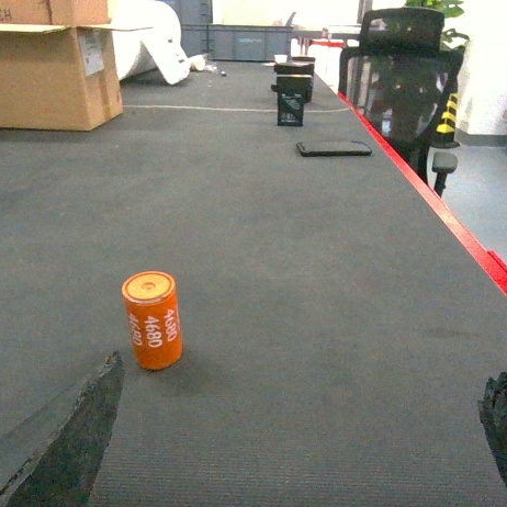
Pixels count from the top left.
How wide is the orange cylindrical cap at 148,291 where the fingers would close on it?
roughly 4.2 centimetres
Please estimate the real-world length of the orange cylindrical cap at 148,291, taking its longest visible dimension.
roughly 9.0 centimetres
